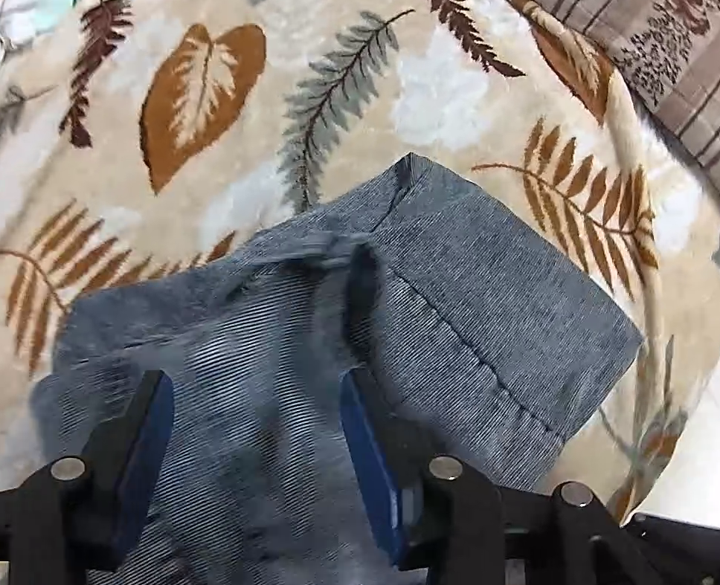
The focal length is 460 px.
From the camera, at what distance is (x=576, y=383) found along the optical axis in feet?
0.746

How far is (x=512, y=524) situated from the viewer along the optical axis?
71mm

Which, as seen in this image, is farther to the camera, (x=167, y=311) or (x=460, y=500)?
(x=167, y=311)

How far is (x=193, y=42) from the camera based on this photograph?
1.111 ft

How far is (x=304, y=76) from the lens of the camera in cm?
33.7

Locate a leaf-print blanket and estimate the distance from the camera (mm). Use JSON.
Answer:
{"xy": [205, 88], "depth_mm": 322}

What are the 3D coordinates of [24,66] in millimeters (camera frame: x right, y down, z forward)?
(-316, -222, 313)

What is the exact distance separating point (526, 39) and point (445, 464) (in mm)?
428

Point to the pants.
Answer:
[339,371]

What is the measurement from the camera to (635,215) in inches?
12.13

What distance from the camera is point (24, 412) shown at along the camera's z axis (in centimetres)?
21.7

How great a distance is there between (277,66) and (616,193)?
29.5 centimetres

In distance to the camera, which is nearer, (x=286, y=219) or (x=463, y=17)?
(x=286, y=219)

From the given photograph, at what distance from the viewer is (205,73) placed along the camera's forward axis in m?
0.328

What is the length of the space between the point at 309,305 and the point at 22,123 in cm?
30.9

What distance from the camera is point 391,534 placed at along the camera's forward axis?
0.072 m

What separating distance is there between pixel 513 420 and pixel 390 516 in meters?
0.164

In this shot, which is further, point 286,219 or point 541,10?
point 541,10

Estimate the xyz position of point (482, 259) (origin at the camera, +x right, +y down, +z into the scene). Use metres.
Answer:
(0.071, -0.018, 0.257)
